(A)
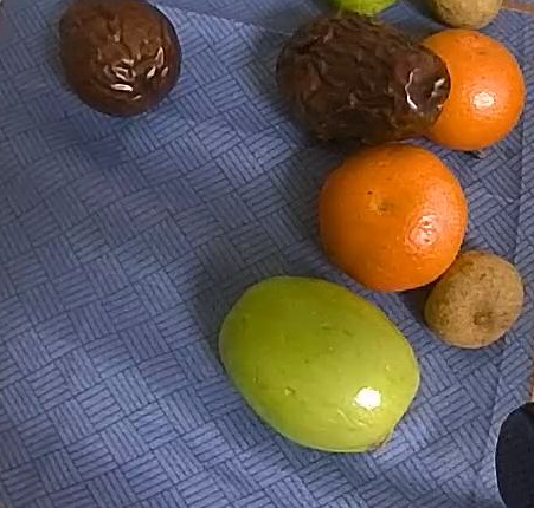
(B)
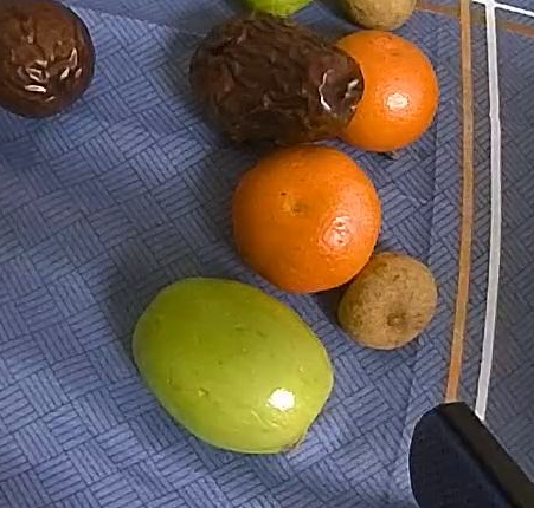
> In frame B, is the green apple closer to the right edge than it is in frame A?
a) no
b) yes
a
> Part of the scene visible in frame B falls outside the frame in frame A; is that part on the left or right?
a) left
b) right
b
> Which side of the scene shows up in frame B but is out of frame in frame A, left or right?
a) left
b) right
b
